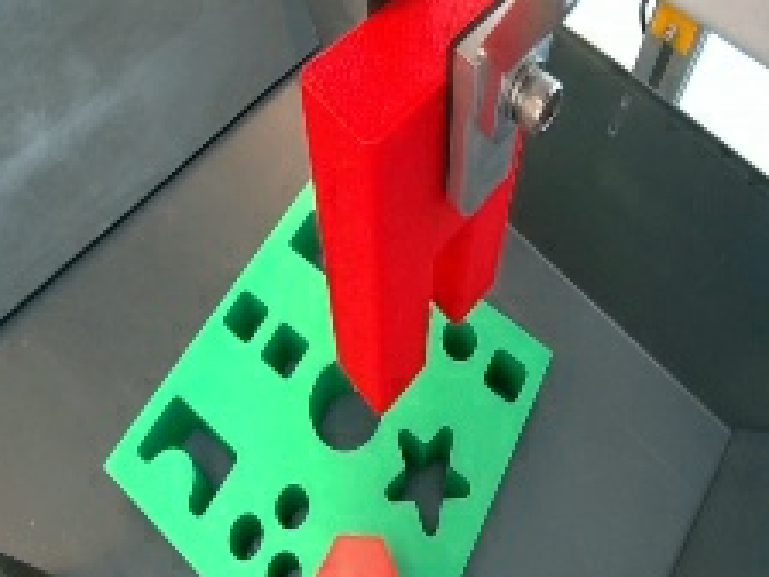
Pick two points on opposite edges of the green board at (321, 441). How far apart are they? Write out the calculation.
Physical size ≈ 22.7 cm
Opposite edges: (190, 349), (471, 546)
Size in the image = √((471 - 190)² + (546 - 349)²) = 343 px
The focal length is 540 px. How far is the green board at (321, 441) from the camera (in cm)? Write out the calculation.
Distance = focal length · physical size / size in the image = 540 · 22.7 / 343 = 35.7 cm
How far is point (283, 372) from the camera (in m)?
0.435
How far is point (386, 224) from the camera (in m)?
0.136
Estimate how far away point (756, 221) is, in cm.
36.2
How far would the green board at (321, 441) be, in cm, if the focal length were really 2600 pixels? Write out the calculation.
Distance = focal length · physical size / size in the image = 2600 · 22.7 / 343 = 172.1 cm
